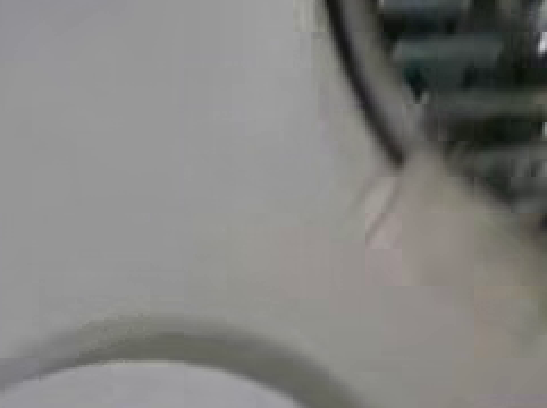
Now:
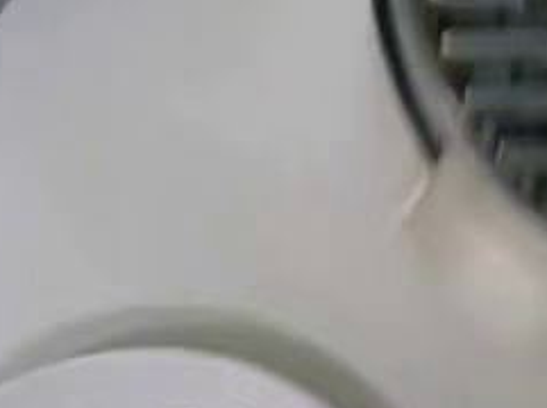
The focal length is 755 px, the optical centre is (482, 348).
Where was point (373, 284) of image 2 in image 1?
[342, 286]
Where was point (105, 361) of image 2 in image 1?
[85, 377]
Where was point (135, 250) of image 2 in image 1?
[105, 266]
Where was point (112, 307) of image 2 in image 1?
[86, 323]
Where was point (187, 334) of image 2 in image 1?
[163, 345]
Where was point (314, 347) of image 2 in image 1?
[288, 351]
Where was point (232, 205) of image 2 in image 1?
[200, 217]
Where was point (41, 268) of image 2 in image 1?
[12, 290]
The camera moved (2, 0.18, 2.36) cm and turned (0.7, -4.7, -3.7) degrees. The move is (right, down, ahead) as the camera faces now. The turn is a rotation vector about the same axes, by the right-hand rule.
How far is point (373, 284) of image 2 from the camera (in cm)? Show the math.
Same point in image 1: (342, 286)
Lens distortion: small
Corrected for the turn = (342, 286) rotated by (-0.7, 4.7, 3.7) degrees = (409, 289)
Shift in x = 409 - 373 = 36 px
Pixels from centre = 409 - 482 = -73 px
Depth = (focal length * move right - pixels from centre * move ahead) / shift = (755 * 2 - (-73) * 2.36) / 36 = (1510 - (-172.28)) / 36 = 1682.28 / 36 = 46.7 cm
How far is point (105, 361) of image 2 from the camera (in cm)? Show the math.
Same point in image 1: (85, 377)
Lens distortion: small
Corrected for the turn = (85, 377) rotated by (-0.7, 4.7, 3.7) degrees = (160, 362)
Shift in x = 160 - 105 = 55 px
Pixels from centre = 160 - 482 = -322 px
Depth = (focal length * move right - pixels from centre * move ahead) / shift = (755 * 2 - (-322) * 2.36) / 55 = (1510 - (-759.92)) / 55 = 2269.92 / 55 = 41.3 cm
